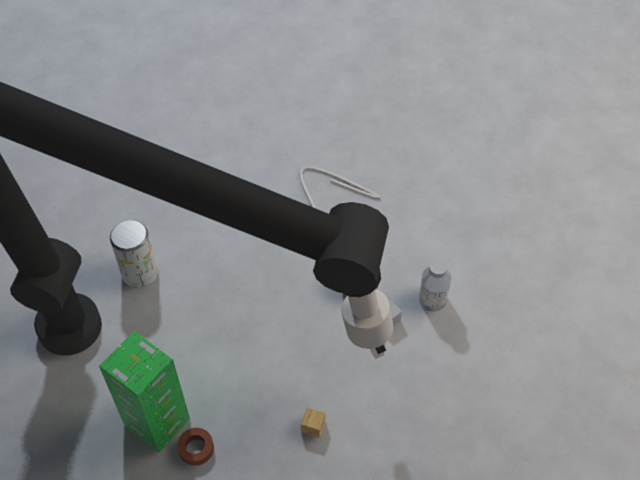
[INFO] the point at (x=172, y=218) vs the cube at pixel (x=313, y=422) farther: point at (x=172, y=218)
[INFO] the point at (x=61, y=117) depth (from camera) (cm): 118
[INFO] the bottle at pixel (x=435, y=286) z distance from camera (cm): 162
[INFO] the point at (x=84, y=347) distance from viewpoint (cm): 163
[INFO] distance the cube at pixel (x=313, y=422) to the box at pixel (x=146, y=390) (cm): 29
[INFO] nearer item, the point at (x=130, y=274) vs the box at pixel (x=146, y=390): box at pixel (x=146, y=390)
